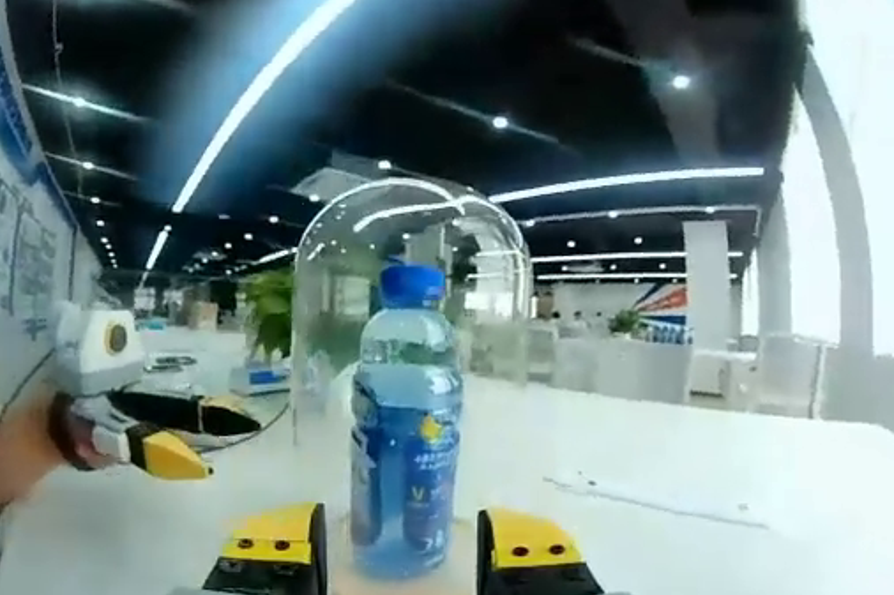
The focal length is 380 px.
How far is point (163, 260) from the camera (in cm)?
454.5
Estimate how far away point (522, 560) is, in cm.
7.3
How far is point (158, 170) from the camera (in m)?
3.391
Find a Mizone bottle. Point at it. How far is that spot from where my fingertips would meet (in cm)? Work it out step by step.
Where the fingertips would meet: at (435, 480), depth ≈ 12.8 cm
Mizone bottle: at (407, 433), depth ≈ 20.6 cm
Ahead = object depth - fingertip depth = 20.6 - 12.8 = 7.8 cm
Right of the fingertips ≈ -1.0 cm
Down from the fingertips ≈ 0.4 cm
Straight-line distance = √(ahead² + right² + down²) = √(7.8² + (-1.0)² + 0.4²) = 7.9 cm
